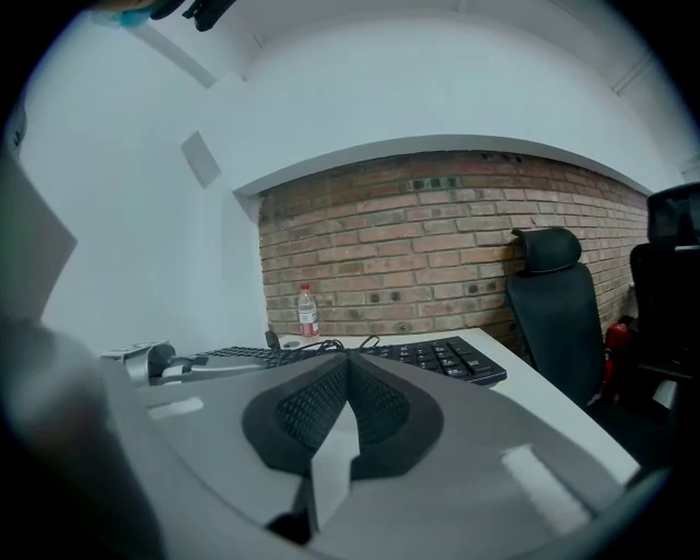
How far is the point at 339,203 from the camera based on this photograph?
661 mm

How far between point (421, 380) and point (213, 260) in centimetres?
77.4

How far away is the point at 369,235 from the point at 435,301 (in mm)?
360

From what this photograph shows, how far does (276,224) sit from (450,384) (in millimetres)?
837

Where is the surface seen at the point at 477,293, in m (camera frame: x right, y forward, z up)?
(0.487, 0.543, -0.067)

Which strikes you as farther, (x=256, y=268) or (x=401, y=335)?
(x=256, y=268)

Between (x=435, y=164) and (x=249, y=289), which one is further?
(x=249, y=289)

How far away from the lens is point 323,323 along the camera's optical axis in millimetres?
690

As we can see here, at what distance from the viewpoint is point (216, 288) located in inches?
21.94

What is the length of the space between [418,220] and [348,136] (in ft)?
1.329

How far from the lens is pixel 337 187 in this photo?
0.660 metres

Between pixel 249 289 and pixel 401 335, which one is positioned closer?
pixel 401 335

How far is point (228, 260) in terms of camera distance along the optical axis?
599 millimetres

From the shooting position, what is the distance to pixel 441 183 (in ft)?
1.851

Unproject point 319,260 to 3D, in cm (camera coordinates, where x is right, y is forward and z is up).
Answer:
(-12.8, 68.6, 6.5)

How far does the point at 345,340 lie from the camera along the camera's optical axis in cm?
62.9

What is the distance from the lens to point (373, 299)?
63.7cm
